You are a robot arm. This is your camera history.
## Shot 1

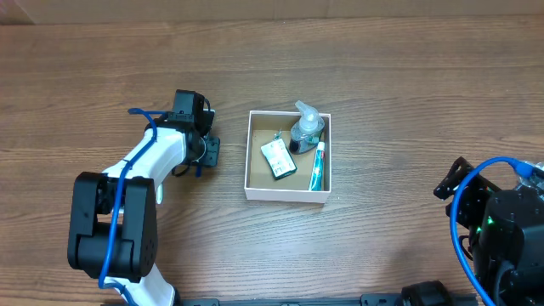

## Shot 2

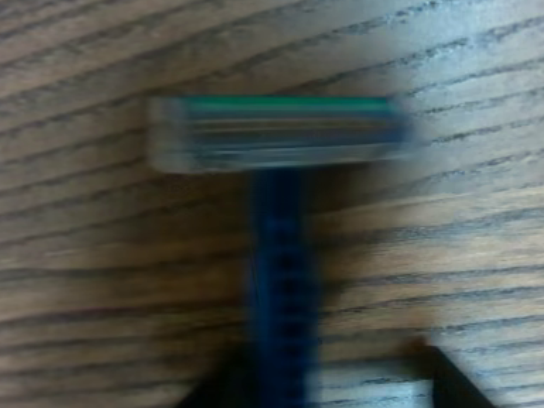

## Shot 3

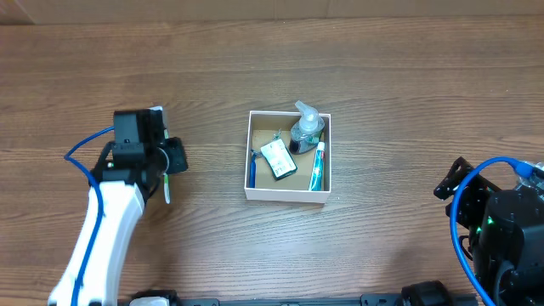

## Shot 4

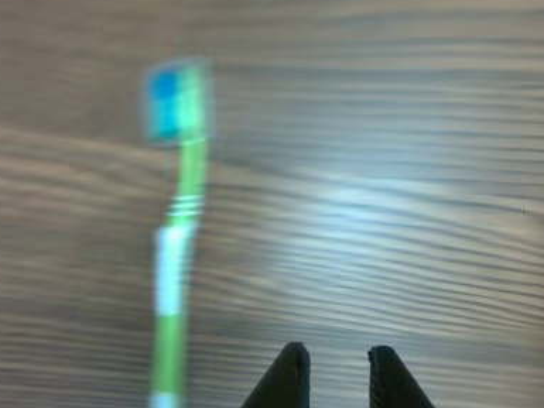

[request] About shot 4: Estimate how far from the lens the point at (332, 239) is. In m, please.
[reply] 0.212 m
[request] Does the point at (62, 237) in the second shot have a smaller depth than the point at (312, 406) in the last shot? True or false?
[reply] true
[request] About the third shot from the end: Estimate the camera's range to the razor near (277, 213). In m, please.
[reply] 0.089 m
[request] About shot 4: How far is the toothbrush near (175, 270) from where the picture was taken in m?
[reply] 0.209 m
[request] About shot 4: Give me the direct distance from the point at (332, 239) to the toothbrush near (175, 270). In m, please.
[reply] 0.071 m
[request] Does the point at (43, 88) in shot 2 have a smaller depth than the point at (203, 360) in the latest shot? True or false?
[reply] true
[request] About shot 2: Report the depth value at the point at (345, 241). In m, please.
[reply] 0.091 m
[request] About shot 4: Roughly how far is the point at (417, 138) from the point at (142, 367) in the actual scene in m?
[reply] 0.162 m
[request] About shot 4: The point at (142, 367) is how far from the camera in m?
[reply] 0.206 m
